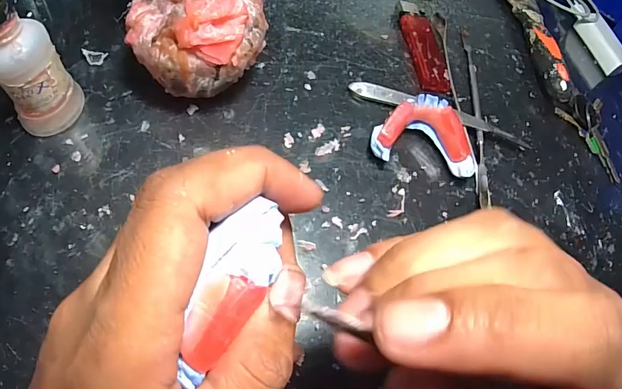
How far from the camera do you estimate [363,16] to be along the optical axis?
1.038 feet

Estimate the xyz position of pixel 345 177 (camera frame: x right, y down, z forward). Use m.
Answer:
(0.021, -0.010, 0.258)

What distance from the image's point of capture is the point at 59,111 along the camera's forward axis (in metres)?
0.22

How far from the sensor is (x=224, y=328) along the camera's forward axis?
10.1 centimetres

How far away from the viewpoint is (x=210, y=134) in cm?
25.0

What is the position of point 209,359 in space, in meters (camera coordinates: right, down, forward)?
(-0.025, 0.042, 0.101)

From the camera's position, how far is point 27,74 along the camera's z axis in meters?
0.18

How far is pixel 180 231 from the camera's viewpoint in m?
0.09

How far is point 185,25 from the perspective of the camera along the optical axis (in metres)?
0.19

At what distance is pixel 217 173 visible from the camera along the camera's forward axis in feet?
0.33

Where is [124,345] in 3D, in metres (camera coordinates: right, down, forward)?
(-0.041, 0.033, 0.084)

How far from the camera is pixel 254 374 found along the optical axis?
9.9cm
